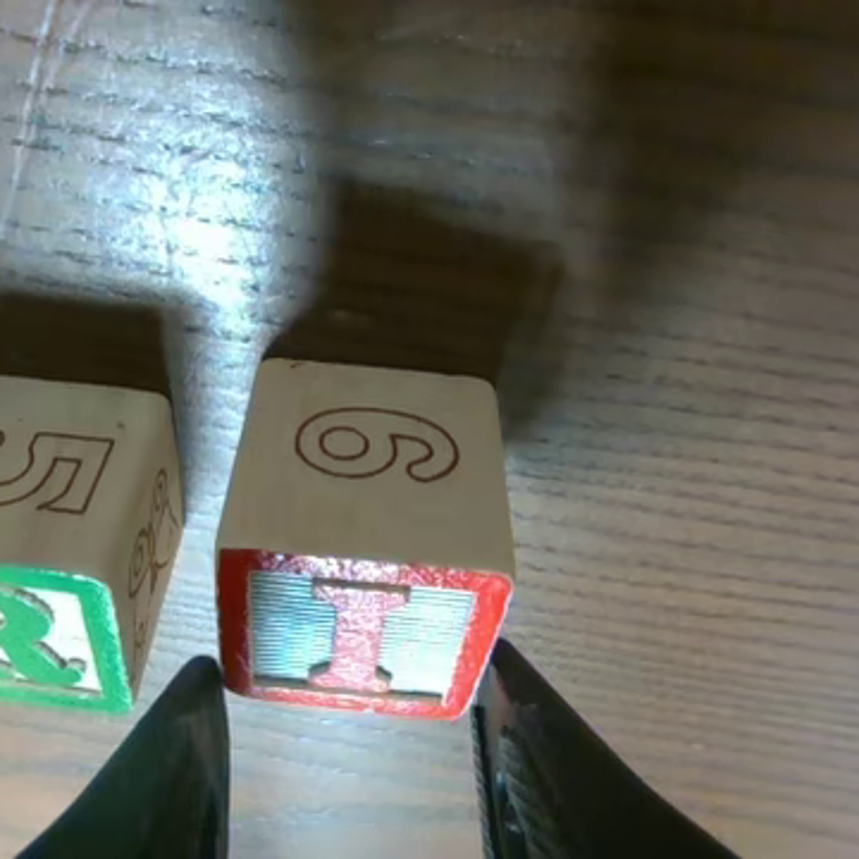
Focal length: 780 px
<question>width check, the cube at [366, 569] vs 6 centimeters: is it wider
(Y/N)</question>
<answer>N</answer>
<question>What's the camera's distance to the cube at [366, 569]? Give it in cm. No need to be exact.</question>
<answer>The estimated depth of the cube at [366, 569] from the camera is 8 centimeters.</answer>
